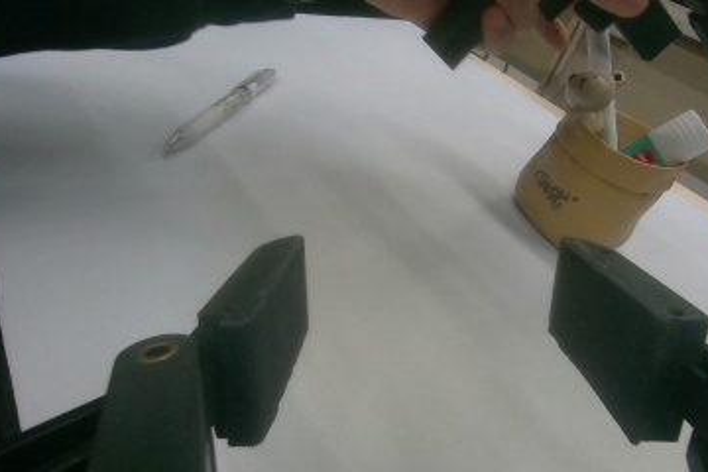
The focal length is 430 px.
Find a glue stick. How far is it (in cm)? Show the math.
Pixel: (679, 140)
Edges: (658, 126), (676, 163)
Span in the image = sqrt((676 - 658)^2 + (163 - 126)^2) = 41 px
True span: about 2.4 cm
Depth = focal length * true span / span in the image = 430 * 2.4 / 41 = 25.2 cm
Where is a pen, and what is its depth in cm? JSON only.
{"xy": [250, 87], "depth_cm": 32.6}
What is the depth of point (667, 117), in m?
1.408
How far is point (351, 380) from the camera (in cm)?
17.6
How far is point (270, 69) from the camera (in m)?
0.355
